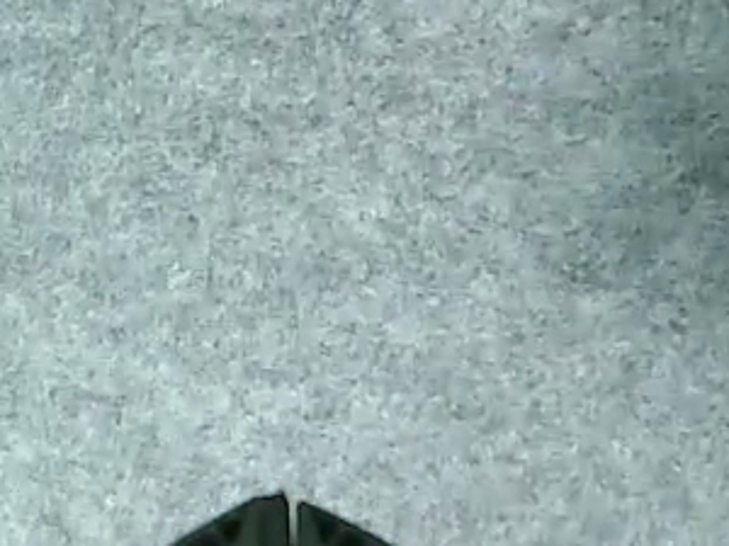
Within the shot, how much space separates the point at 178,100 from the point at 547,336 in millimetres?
89

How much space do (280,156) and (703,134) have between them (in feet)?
0.269

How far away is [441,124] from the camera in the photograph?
22.0 centimetres

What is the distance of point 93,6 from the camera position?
21.9 cm

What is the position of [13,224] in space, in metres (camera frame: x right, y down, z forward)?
(-0.074, -0.010, 0.233)

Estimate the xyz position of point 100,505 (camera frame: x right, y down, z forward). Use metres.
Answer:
(-0.060, 0.053, 0.248)

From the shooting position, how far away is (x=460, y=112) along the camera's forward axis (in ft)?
0.718

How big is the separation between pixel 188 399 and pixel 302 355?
0.091ft

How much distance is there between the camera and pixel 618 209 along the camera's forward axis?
8.64 inches

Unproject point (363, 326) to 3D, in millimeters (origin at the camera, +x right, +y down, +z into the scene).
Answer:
(0, 11, 231)

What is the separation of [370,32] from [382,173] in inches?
1.08

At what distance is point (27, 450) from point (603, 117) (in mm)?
144

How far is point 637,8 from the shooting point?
0.689ft

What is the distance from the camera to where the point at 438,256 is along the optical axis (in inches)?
8.92

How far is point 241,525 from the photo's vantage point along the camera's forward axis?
0.126m

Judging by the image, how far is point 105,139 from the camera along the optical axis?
22.7 cm

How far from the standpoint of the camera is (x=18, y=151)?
22.9cm

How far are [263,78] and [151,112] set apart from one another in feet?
0.079
